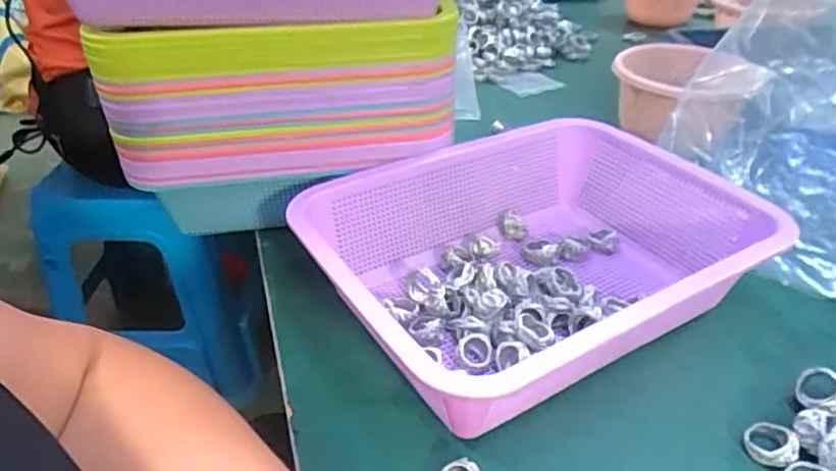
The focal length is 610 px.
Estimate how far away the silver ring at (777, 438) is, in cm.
35.1
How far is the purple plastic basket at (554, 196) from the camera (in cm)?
43.7
